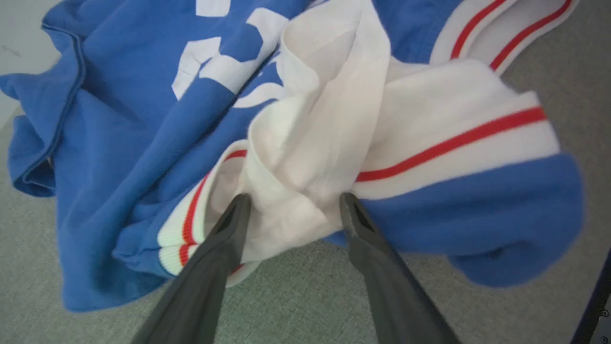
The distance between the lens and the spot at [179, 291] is 2.4 in.
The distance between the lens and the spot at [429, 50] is 5.2 in.
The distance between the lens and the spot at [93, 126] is 5.6 in.
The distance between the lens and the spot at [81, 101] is 6.0 in.
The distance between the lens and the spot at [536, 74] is 5.3 in.
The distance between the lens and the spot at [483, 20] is 5.2 in.
